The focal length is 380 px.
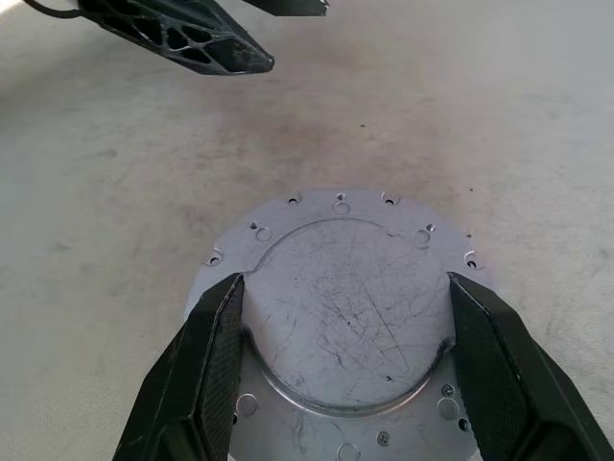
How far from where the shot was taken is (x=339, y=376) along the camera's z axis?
0.089 meters

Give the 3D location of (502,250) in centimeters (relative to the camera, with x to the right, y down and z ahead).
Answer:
(7.0, 0.7, 13.2)

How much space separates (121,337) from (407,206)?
0.329ft

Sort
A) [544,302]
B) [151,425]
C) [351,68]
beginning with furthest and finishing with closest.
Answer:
[351,68]
[544,302]
[151,425]

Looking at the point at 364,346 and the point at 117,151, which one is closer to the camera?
the point at 364,346

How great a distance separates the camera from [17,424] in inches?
4.21

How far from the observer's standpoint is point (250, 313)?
0.099m

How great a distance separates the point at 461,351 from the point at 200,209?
4.32 inches

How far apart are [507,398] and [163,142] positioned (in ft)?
0.552

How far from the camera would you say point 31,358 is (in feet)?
0.391

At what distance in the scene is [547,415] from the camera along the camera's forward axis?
6.1 cm

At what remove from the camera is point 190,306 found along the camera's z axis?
0.106 m

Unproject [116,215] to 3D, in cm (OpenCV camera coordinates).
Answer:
(-7.6, -0.5, 15.5)

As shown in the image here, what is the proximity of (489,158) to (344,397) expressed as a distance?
0.400 ft

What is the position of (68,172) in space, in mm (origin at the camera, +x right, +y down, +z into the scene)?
(-108, -26, 174)

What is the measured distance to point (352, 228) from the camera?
4.43 inches

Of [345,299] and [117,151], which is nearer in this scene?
[345,299]

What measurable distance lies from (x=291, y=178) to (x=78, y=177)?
0.322 feet

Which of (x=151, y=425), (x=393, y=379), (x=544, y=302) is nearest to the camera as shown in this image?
(x=151, y=425)

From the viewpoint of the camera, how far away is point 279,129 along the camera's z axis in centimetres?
18.1

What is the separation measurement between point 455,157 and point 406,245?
73 mm

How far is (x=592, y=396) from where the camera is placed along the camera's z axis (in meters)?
0.102

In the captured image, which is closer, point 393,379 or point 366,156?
point 393,379
